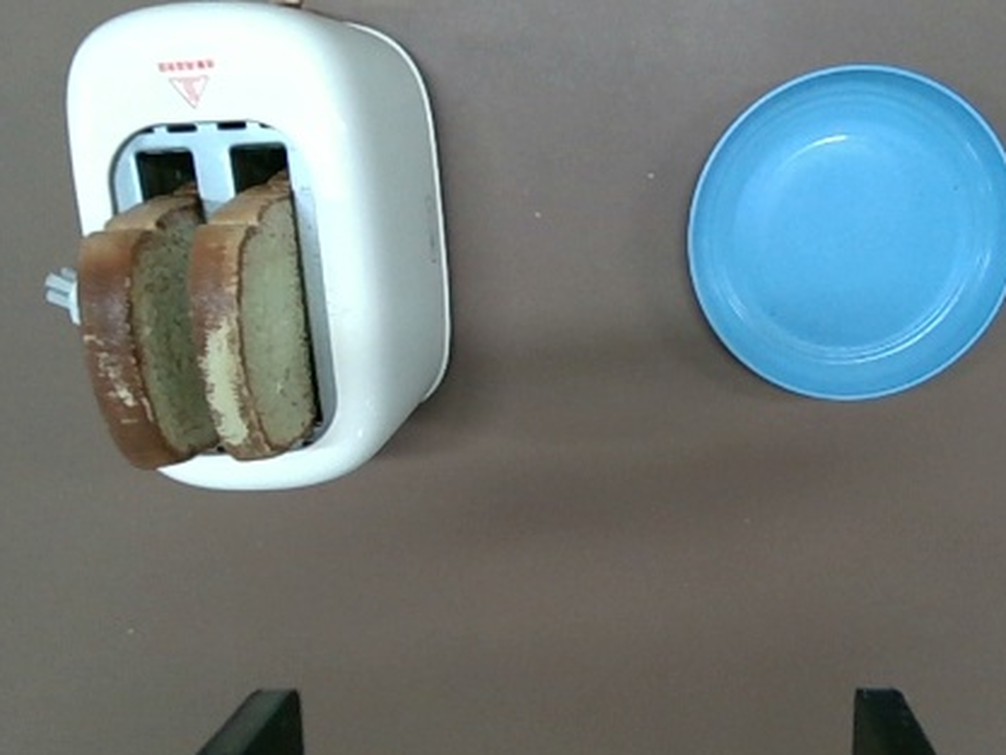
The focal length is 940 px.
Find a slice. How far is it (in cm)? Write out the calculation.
Location: (242, 278)
Opposite edges: (234, 199), (265, 456)
Size in the image = √((265 − 234)² + (456 − 199)²) = 259 px
Physical size ≈ 10.4 cm
Depth = focal length × physical size ÷ size in the image = 940 × 10.4 ÷ 259 = 37.7 cm
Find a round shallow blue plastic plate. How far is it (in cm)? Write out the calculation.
Location: (855, 211)
Opposite edges: (854, 66), (854, 399)
Size in the image = 399 − 66 = 333 px
Physical size ≈ 19.8 cm
Depth = focal length × physical size ÷ size in the image = 940 × 19.8 ÷ 333 = 55.9 cm
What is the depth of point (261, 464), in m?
0.435
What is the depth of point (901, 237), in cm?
57.0
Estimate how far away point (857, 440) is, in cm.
60.7
